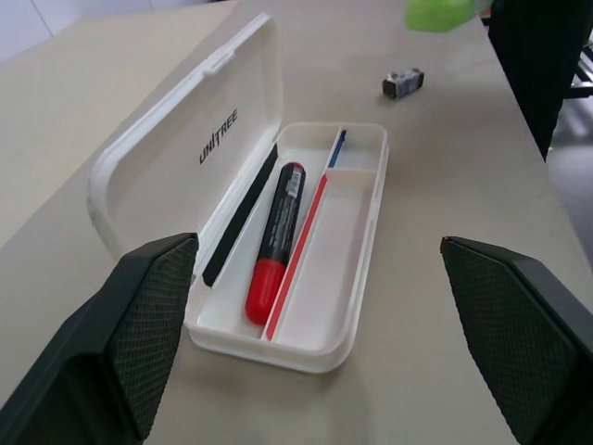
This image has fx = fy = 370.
Query: How wide is the red marker, for grasping purposes? Round it. Tell me briefly.
Result: Around 0.02m across.
